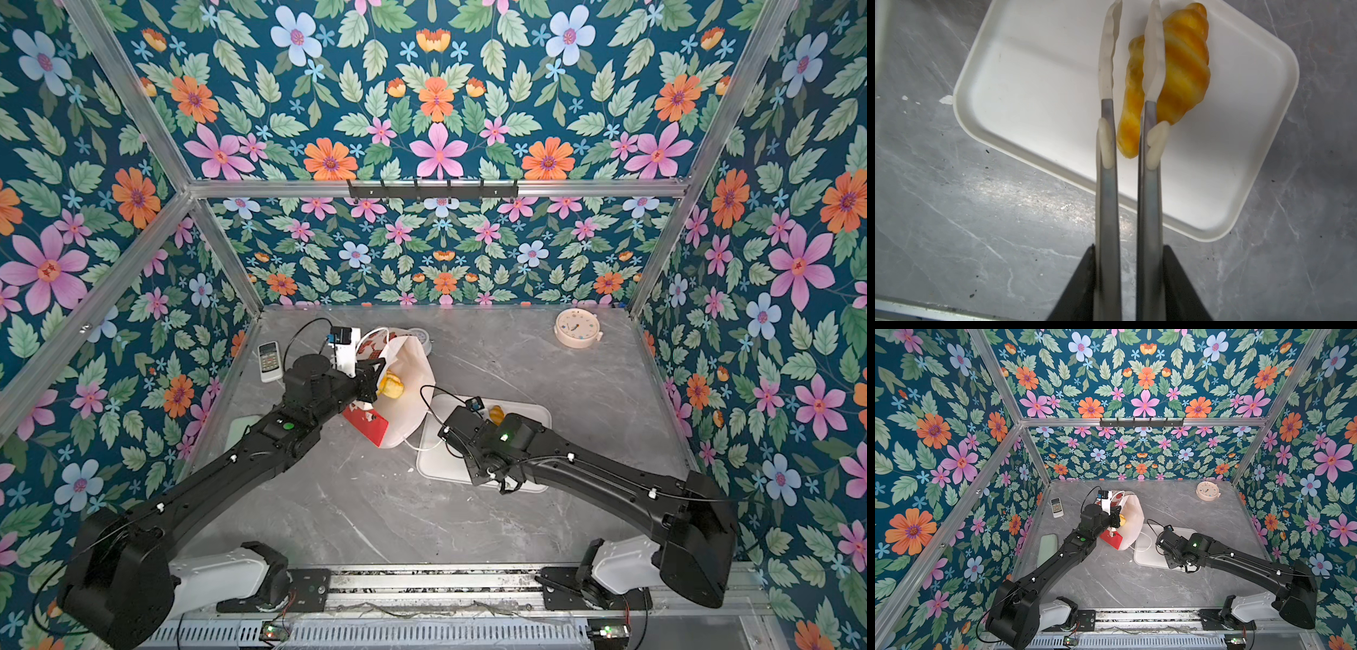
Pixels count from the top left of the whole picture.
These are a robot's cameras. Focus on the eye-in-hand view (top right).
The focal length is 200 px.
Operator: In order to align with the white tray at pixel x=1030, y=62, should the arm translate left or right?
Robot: Left
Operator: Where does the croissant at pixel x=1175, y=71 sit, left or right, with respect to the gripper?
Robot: Right
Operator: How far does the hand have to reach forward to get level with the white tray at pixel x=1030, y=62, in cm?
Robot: 14.4 cm
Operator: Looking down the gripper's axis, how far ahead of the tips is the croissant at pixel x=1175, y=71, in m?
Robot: 0.103 m
